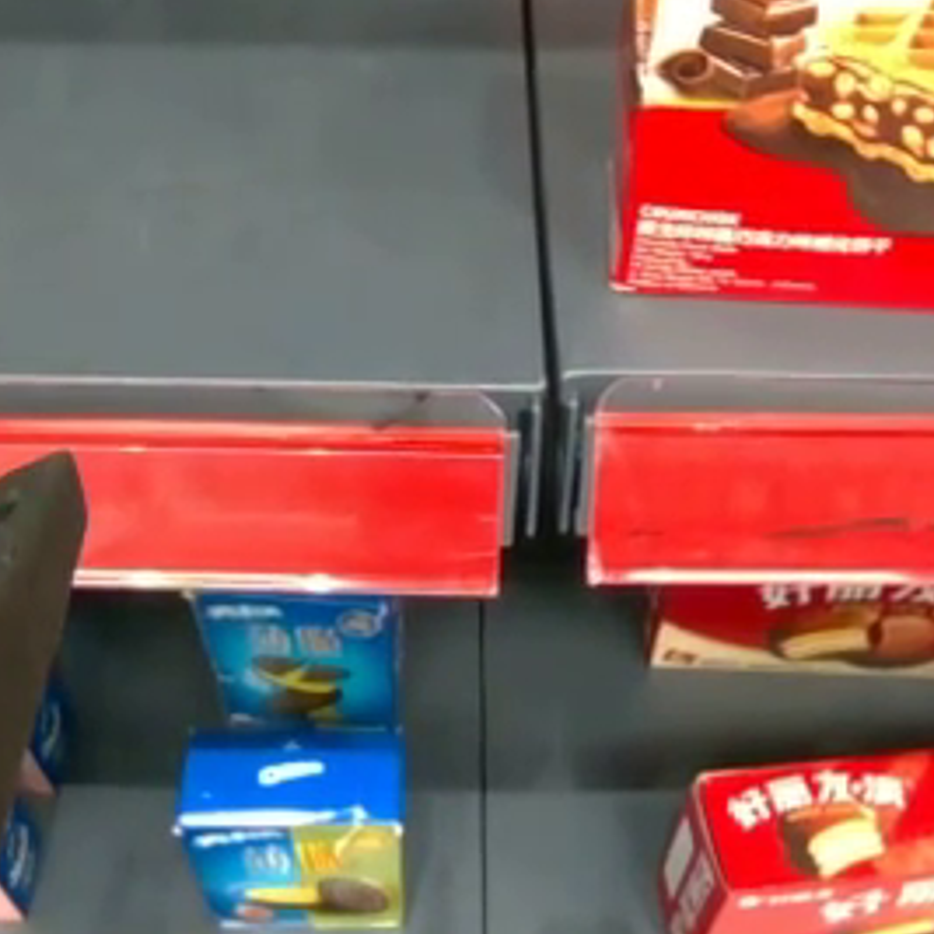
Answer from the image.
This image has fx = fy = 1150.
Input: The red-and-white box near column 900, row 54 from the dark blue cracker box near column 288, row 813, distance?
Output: 37.6 centimetres or so.
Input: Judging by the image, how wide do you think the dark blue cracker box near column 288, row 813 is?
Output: Close to 9.5 centimetres.
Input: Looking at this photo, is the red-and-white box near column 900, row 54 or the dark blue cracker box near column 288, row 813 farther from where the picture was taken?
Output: It would be the dark blue cracker box.
